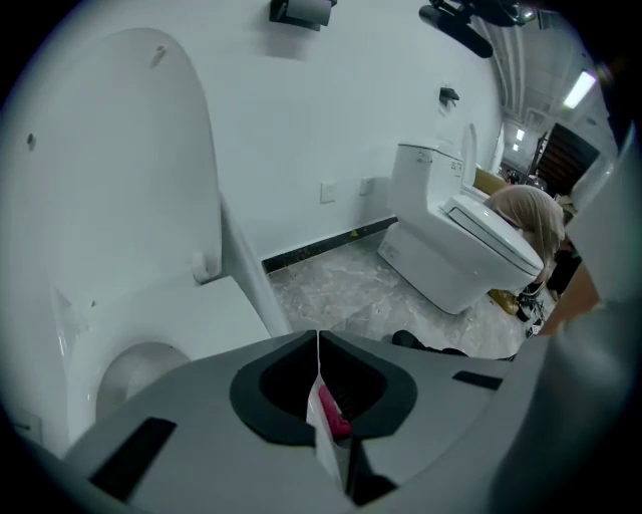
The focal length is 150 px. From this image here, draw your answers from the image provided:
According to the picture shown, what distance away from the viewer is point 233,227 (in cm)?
18.7

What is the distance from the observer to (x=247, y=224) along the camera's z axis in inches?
22.24

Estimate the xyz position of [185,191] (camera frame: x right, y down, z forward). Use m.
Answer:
(-0.162, -0.080, 0.141)

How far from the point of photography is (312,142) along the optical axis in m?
0.486

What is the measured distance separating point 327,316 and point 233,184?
0.612 m

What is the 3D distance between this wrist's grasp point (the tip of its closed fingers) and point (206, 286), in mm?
157

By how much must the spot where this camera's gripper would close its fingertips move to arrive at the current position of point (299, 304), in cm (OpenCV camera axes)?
(-8.9, 15.5, 52.7)

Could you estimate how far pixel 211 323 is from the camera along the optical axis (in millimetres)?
138

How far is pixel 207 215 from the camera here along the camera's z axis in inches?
6.48

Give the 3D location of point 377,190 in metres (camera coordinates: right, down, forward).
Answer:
(0.347, -0.388, 0.808)

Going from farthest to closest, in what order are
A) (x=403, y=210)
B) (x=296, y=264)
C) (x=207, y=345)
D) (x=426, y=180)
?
(x=296, y=264)
(x=403, y=210)
(x=426, y=180)
(x=207, y=345)

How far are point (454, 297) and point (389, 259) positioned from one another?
0.391m

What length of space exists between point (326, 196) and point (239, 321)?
2.121ft

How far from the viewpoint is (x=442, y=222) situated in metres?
0.459

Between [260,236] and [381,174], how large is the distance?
2.361 ft

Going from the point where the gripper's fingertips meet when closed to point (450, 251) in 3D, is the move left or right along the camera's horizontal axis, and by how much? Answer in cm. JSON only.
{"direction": "right", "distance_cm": 50.8}

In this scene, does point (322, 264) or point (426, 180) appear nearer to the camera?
point (426, 180)

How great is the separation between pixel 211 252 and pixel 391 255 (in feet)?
2.739

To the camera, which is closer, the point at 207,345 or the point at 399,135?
the point at 207,345

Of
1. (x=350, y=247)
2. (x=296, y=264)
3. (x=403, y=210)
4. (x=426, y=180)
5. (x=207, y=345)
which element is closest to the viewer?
(x=207, y=345)

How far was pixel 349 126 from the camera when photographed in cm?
50.4

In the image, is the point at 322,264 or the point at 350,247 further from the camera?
the point at 350,247

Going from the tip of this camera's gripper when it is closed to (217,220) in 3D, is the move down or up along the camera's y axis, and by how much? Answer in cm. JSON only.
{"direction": "up", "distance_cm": 10.0}

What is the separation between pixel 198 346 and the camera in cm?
12.2

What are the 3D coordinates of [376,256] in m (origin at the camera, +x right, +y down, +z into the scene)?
(0.351, -0.001, 0.872)

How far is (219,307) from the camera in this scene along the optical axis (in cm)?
14.9

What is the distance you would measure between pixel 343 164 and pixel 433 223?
1.483 ft
